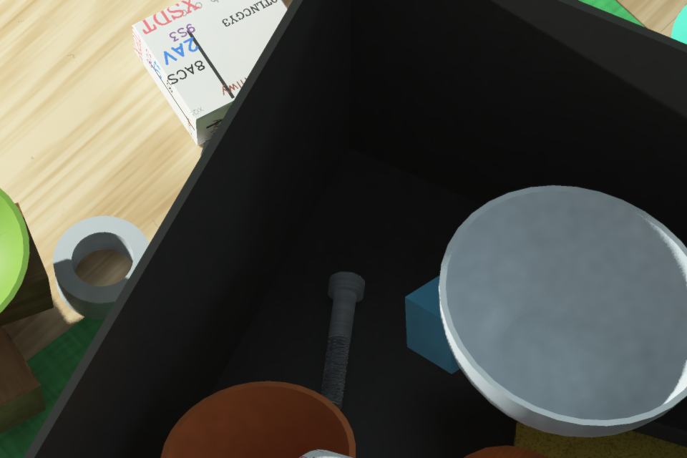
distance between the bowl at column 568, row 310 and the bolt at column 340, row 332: 0.16 m
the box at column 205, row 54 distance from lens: 1.61 m
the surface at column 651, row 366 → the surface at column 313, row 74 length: 0.22 m
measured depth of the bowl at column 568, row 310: 1.43 m
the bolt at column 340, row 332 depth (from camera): 1.54 m
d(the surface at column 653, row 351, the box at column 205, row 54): 0.33 m
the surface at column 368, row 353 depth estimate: 1.55 m
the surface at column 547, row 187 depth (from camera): 1.41 m
